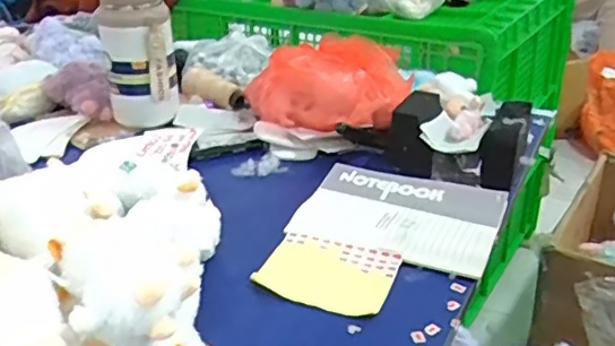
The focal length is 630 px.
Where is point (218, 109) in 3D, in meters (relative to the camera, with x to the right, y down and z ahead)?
(-0.130, -0.094, 0.923)

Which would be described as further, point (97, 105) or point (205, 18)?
point (205, 18)

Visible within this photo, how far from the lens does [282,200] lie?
0.696 metres

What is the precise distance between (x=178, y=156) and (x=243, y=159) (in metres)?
0.082

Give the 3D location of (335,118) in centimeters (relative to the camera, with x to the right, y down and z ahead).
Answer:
(3.6, -7.2, 82.4)

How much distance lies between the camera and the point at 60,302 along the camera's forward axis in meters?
0.432

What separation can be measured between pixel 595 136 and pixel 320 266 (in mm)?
1683

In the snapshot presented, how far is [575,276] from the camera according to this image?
1.061 m

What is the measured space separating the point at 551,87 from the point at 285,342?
1.093 m

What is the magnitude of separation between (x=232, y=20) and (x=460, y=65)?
1.380 ft

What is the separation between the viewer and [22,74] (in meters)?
0.930

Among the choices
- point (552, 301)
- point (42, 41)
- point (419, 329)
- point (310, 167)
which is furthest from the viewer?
point (552, 301)

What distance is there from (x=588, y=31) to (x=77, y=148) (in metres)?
2.398

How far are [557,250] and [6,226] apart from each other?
0.892 meters

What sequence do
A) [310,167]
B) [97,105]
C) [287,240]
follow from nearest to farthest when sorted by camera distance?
[287,240]
[310,167]
[97,105]

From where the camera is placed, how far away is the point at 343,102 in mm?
807

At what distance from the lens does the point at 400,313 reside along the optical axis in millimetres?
535

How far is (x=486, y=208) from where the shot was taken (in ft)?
2.186

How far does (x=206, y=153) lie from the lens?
807 millimetres

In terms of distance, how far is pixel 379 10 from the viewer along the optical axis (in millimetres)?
1074

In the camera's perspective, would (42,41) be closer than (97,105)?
No

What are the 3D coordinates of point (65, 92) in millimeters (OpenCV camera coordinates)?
(-346, -115, 899)

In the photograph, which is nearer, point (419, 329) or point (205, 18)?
point (419, 329)
